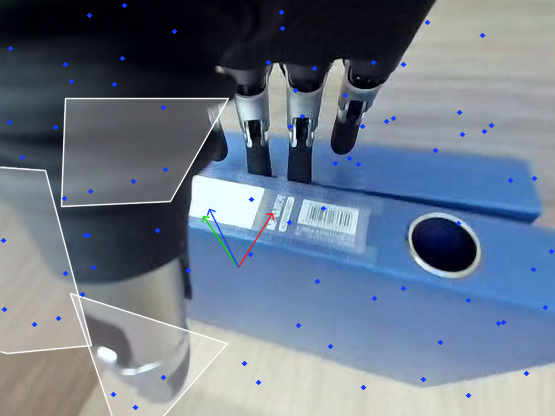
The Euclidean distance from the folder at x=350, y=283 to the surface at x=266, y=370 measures 20.1 cm.
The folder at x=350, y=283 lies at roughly 14.6 cm from the camera.
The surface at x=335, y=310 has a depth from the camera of 18.1 cm.
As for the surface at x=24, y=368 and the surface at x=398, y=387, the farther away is the surface at x=398, y=387.
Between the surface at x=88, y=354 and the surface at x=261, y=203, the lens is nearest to the surface at x=261, y=203.
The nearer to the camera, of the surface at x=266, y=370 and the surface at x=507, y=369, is the surface at x=507, y=369.
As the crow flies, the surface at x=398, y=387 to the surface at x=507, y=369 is 13.1 cm.
